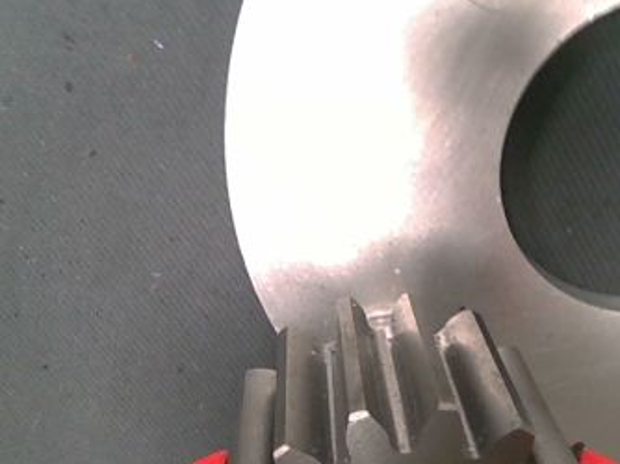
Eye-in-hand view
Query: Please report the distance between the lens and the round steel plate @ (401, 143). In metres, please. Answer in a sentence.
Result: Seen from the camera, the round steel plate @ (401, 143) lies at a depth of 0.111 metres.
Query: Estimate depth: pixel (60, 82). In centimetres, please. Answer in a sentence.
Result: The depth of pixel (60, 82) is 12.1 centimetres.
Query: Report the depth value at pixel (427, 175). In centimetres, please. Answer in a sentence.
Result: The estimated depth of pixel (427, 175) from the camera is 11.2 centimetres.
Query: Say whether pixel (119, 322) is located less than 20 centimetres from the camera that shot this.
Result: Yes.
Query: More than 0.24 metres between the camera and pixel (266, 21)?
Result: No.
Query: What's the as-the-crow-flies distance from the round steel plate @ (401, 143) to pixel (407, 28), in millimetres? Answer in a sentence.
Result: The direct distance between the round steel plate @ (401, 143) and pixel (407, 28) works out to 17 millimetres.
